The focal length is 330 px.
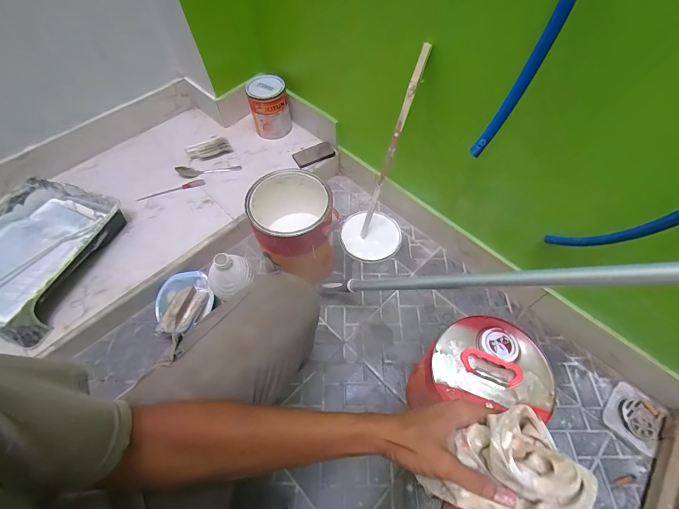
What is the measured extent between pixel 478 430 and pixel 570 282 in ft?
0.636

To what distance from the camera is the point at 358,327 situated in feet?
2.510

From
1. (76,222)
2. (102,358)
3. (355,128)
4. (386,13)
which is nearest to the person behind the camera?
(386,13)

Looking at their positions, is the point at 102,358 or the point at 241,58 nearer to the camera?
the point at 102,358

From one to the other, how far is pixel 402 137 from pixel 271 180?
0.304 m

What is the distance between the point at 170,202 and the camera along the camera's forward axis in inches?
33.92

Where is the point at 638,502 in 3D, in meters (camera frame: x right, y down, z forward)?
(0.533, 0.443, 0.582)

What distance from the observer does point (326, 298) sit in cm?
78.7

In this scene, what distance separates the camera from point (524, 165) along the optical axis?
0.623m

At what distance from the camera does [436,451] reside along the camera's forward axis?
0.312 meters

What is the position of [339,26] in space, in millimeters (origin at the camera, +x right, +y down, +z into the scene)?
(1, -505, 723)

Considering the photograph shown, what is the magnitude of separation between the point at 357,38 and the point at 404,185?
1.190 feet

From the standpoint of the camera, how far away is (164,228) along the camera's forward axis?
820 mm

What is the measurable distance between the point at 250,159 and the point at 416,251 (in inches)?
21.14

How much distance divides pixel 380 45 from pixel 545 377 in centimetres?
78.7

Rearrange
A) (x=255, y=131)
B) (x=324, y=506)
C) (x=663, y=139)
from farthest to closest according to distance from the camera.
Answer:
(x=255, y=131) > (x=324, y=506) > (x=663, y=139)

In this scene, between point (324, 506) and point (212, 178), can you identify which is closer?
point (324, 506)

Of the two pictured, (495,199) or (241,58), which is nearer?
(495,199)

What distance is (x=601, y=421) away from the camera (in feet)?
2.143

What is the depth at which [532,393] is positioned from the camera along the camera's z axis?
1.533 ft

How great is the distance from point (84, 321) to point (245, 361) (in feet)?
1.720

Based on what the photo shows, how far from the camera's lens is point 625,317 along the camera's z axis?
0.666 meters

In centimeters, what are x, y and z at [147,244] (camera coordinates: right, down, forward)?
(-46.4, -2.4, 79.2)
